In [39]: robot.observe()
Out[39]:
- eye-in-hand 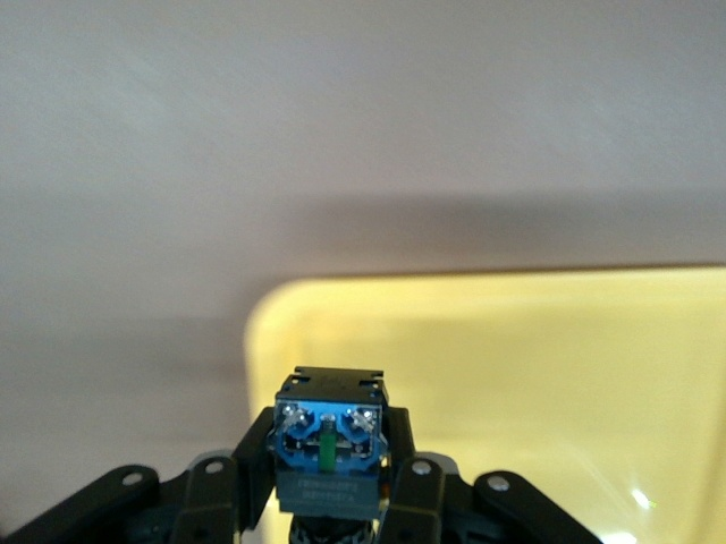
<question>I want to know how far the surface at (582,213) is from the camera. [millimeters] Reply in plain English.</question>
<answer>250 millimetres from the camera.</answer>
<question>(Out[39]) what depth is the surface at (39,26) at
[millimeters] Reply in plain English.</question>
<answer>It's about 210 millimetres away.</answer>
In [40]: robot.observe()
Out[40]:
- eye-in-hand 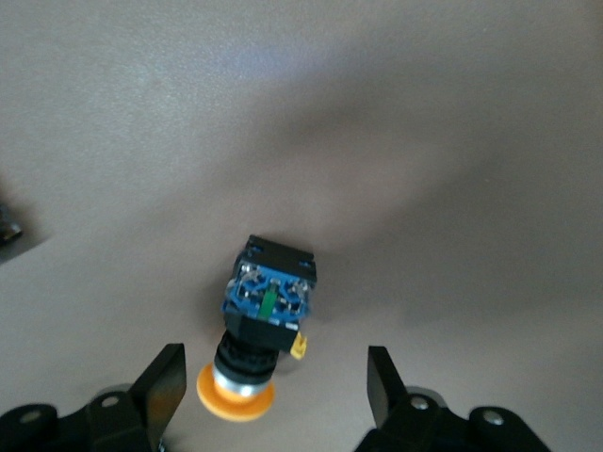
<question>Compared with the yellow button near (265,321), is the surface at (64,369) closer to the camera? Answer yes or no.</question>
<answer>no</answer>
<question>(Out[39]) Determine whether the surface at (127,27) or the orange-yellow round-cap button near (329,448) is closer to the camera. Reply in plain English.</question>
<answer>The orange-yellow round-cap button near (329,448) is closer.</answer>
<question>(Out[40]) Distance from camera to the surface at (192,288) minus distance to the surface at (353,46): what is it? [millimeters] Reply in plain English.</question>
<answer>The gap is 36 millimetres.</answer>
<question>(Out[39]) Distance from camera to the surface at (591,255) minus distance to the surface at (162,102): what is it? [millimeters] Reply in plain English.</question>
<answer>Roughly 35 millimetres.</answer>
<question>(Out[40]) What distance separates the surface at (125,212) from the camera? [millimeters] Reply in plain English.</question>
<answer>The camera is 166 millimetres from the surface at (125,212).</answer>
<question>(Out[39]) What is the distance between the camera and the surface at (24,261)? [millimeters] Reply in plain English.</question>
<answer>It's 237 millimetres away.</answer>
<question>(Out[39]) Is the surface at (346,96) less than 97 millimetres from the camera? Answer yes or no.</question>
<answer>no</answer>
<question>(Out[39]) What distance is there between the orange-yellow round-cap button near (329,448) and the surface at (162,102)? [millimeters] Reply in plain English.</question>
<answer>They're about 190 millimetres apart.</answer>
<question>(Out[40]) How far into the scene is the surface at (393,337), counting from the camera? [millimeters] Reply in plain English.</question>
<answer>It's roughly 189 millimetres from the lens.</answer>
